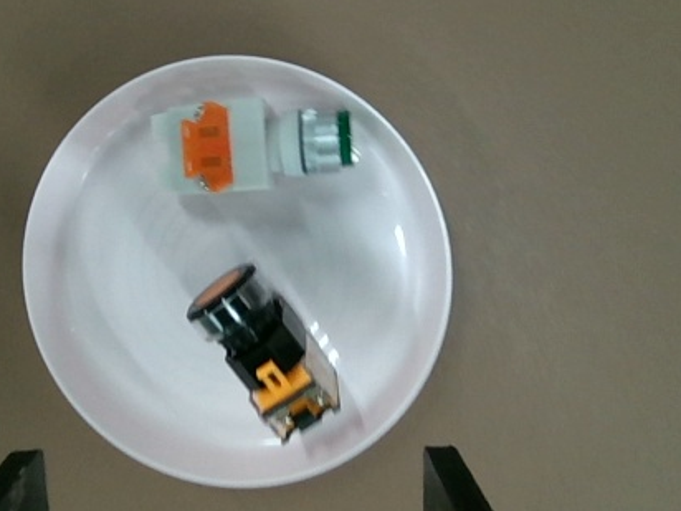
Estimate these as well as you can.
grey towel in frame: NO
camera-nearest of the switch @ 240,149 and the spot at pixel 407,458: the switch @ 240,149
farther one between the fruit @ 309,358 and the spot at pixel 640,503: no fruit in this image
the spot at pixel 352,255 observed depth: 282mm
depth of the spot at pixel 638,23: 270mm
